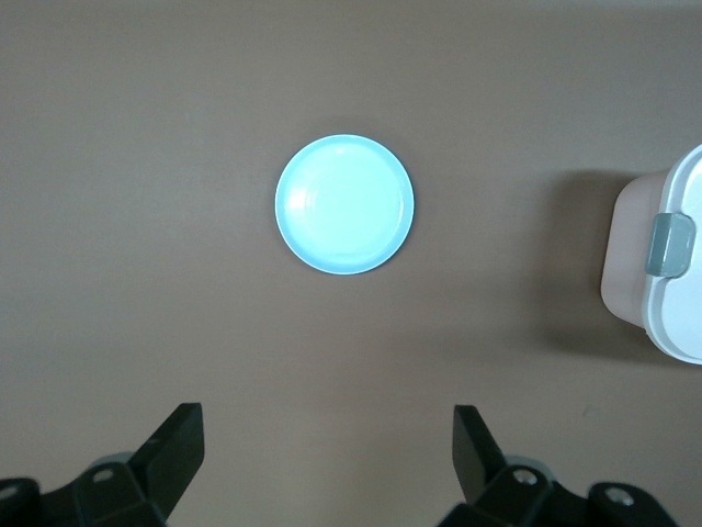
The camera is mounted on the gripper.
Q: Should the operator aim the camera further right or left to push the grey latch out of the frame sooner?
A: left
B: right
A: A
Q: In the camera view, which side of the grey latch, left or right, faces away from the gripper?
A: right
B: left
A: A
